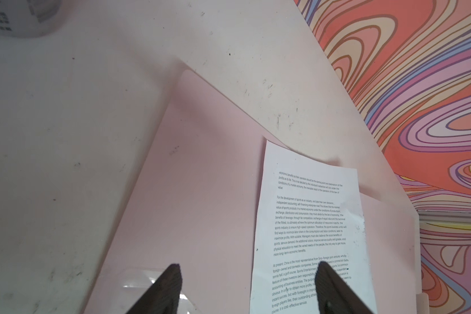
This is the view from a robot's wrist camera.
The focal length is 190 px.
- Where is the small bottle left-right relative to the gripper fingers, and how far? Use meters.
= left 0.114
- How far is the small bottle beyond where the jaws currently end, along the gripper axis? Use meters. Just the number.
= 0.065
